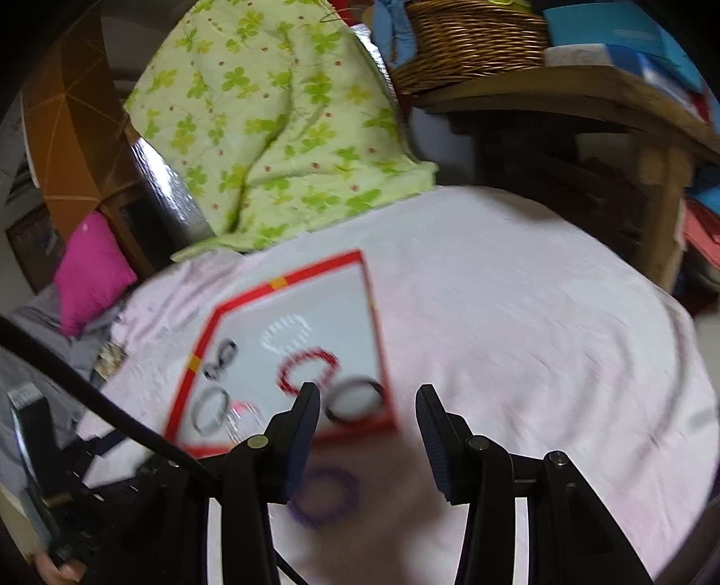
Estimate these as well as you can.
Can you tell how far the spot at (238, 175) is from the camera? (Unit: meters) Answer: 0.733 m
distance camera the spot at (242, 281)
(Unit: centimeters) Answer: 55.6 cm
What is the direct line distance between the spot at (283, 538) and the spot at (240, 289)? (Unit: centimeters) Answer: 47.9 cm
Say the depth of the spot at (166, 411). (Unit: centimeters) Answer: 31.9 cm
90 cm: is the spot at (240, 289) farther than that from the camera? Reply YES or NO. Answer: NO
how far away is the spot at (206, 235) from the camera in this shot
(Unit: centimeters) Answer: 94.0 cm
